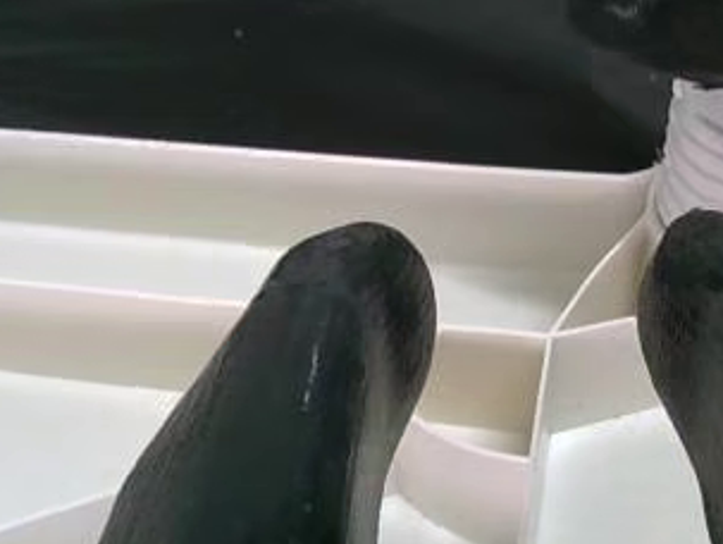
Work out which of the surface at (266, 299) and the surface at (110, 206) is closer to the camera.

The surface at (266, 299).

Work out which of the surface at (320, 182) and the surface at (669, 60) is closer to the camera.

The surface at (669, 60).

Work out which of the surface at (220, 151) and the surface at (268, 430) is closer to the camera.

The surface at (268, 430).

